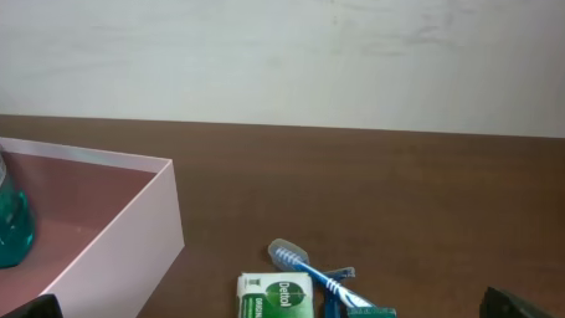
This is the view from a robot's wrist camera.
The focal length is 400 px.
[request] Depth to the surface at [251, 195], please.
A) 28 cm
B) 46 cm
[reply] B
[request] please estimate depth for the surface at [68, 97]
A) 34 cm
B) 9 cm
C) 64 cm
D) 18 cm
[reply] C
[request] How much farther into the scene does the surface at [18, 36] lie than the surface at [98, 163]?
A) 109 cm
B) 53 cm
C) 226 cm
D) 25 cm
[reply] D
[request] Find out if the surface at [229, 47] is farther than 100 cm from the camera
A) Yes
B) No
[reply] B
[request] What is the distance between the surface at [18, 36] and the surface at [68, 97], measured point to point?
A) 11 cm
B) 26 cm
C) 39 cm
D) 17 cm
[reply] A
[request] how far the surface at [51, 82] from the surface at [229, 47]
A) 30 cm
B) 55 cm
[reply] A
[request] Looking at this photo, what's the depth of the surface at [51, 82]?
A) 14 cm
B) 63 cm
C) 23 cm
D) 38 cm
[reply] B
